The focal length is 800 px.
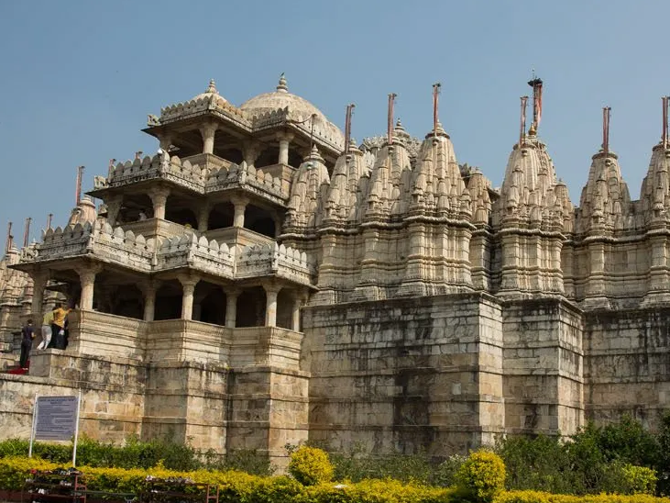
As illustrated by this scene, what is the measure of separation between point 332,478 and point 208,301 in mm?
18248

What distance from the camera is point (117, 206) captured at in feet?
115

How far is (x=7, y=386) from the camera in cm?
2407

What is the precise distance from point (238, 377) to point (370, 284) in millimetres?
6655

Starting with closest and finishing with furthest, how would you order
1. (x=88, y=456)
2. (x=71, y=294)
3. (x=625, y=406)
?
(x=88, y=456), (x=625, y=406), (x=71, y=294)

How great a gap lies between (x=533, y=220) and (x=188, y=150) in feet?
57.2

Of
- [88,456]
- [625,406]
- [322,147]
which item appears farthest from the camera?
[322,147]

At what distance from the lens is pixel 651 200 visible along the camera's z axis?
3011 cm

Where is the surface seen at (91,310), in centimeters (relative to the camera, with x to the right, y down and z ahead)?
(-799, 199, 2747)

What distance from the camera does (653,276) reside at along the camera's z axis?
28.8 metres

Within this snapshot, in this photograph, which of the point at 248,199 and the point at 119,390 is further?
the point at 248,199

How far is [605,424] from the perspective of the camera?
25342mm

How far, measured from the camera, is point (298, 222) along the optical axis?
33.8m

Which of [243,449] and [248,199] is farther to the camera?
[248,199]

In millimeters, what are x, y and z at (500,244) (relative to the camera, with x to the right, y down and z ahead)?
(6443, -275, 30886)

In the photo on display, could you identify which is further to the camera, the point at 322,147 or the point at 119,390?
the point at 322,147

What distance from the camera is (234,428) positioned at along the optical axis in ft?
88.4

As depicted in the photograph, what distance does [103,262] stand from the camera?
91.2ft

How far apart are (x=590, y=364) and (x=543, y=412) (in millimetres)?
3517

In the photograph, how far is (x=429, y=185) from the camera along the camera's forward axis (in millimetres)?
31427

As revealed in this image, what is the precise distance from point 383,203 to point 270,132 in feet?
25.7

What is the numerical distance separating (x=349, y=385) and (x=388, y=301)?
3194mm

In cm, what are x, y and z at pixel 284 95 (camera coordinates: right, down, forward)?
(-243, -770, 4101)
